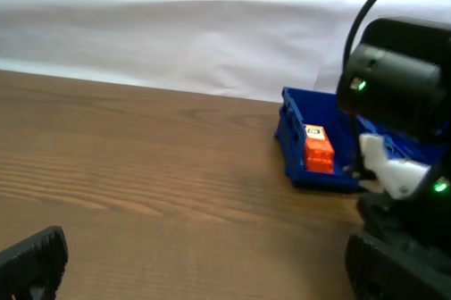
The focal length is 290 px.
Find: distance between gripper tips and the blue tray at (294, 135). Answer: It measures 13.4 in.
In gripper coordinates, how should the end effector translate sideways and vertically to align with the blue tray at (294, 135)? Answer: The alignment correction needed for the blue tray at (294, 135) in the gripper frame is 4.4 in right and 4.0 in down.
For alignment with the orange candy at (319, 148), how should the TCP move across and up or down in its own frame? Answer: The gripper should go 5.7 in right and 4.4 in down.
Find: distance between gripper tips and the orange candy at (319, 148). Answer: It measures 13.4 in.
